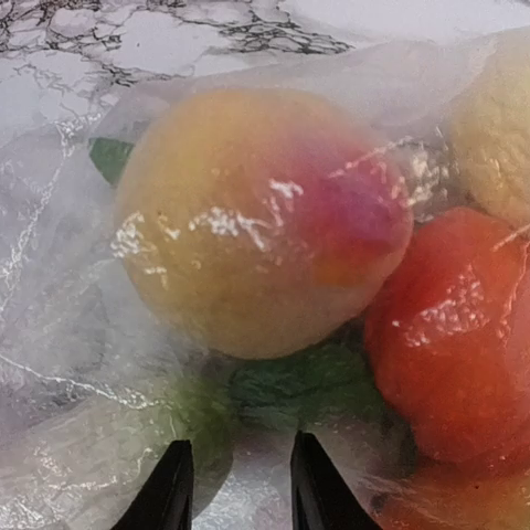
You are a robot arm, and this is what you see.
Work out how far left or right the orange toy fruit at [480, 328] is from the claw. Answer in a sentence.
The left-right offset of the orange toy fruit at [480, 328] with respect to the end effector is 6.4 cm right.
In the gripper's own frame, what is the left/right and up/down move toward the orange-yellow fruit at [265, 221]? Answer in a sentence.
The alignment correction needed for the orange-yellow fruit at [265, 221] in the gripper's own frame is 0.5 cm right and 5.7 cm up.
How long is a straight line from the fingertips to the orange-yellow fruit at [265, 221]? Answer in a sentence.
Right now, the orange-yellow fruit at [265, 221] is 6.1 cm from the gripper tips.
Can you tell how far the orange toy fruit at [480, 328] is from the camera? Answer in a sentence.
The orange toy fruit at [480, 328] lies at roughly 8.6 cm from the camera.
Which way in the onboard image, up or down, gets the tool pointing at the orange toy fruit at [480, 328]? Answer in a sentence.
In the wrist camera image, pointing straight at the orange toy fruit at [480, 328] requires the gripper to move up.
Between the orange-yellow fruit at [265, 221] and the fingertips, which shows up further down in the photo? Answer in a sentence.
The fingertips are further down in the photo.
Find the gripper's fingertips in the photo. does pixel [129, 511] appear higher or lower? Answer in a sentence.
Pixel [129, 511] is lower in the photo.
